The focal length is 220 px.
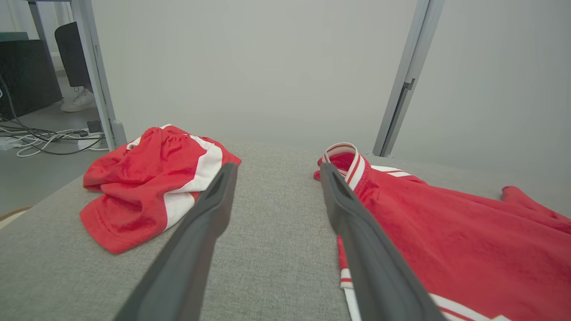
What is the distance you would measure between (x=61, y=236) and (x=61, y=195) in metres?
0.094

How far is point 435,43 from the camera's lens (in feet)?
1.953

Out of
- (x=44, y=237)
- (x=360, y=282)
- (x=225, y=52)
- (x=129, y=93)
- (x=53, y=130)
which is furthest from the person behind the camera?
(x=53, y=130)

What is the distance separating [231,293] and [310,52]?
633 millimetres

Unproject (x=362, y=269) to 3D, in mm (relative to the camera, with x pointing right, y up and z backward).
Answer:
(22, -33, -61)

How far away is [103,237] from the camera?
21.8 centimetres

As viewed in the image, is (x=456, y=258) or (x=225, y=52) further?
(x=225, y=52)

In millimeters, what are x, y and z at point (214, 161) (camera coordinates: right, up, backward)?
(-107, -10, -330)

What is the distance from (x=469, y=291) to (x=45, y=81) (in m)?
2.365

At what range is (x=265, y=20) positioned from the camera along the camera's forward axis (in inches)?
24.30

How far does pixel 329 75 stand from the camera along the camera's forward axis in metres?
0.663

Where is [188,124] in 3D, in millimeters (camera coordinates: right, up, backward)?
(-353, 110, -793)

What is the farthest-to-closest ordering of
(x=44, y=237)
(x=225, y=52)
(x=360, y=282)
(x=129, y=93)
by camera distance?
(x=129, y=93) → (x=225, y=52) → (x=44, y=237) → (x=360, y=282)

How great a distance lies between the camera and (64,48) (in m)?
1.271

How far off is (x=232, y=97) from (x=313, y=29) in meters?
0.328

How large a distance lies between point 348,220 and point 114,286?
223mm

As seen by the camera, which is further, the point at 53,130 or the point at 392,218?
the point at 53,130

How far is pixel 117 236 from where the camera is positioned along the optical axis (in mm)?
222

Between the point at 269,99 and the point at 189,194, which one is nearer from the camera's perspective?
the point at 189,194

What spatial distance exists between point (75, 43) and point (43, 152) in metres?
0.698

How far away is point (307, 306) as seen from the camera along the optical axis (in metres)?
0.183

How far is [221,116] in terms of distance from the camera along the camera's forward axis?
30.09 inches

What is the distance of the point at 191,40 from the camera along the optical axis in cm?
66.2
